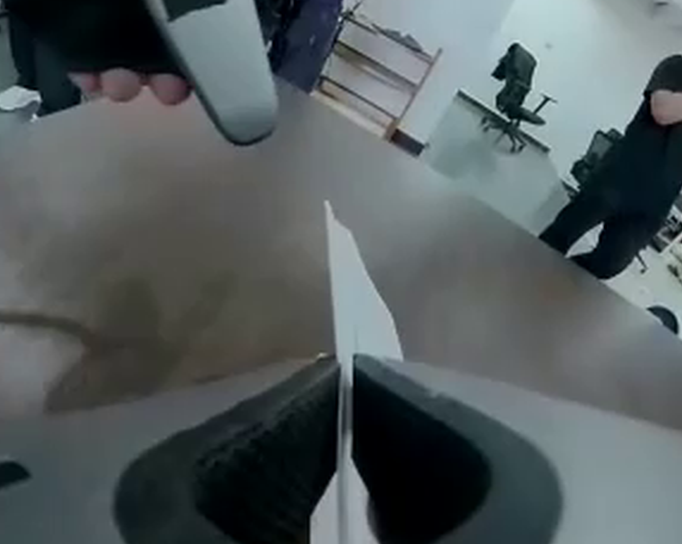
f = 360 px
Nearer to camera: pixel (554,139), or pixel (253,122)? pixel (253,122)
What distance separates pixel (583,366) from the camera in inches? approx. 16.3 in
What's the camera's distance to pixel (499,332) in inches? approx. 15.4 in
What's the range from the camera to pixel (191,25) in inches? approx. 3.4 in
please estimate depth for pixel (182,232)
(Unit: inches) approx. 11.7 in
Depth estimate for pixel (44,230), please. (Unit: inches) approx. 9.2 in
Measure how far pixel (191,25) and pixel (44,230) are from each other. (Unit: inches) approx. 9.5 in
